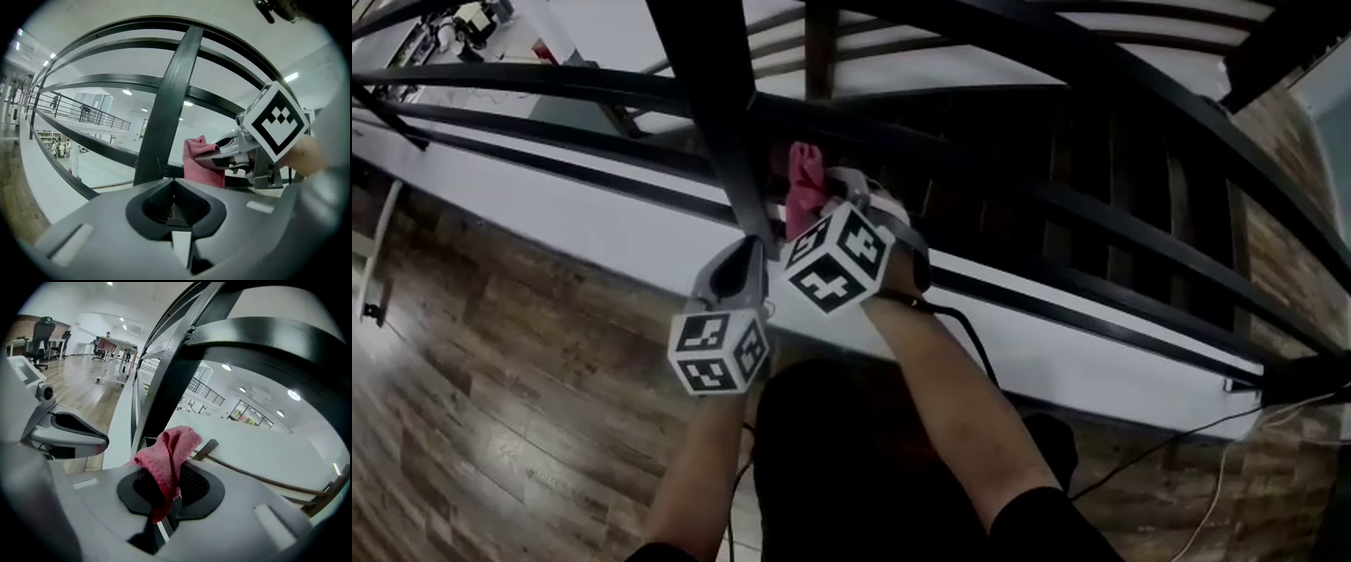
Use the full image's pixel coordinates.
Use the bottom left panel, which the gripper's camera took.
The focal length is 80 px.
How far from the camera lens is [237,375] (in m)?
4.334

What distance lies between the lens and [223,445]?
1.250 m

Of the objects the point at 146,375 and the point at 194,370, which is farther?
the point at 146,375

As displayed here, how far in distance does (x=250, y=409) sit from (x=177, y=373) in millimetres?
7420

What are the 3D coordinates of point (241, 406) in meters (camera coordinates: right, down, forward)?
(5.267, -0.931, 5.461)

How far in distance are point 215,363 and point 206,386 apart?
58.75 inches

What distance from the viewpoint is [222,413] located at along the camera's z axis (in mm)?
6463

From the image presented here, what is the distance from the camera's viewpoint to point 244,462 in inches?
35.90

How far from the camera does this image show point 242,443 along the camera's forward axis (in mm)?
1008

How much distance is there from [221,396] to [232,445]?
6317 millimetres

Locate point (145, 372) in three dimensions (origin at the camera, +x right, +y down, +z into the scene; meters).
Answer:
(-1.315, -2.031, 3.282)

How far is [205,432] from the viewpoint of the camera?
5.253ft

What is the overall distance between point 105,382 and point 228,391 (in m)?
7.845

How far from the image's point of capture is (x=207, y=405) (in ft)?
19.797

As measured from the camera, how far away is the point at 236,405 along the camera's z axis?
5.699 metres

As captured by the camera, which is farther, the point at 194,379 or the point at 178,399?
the point at 194,379
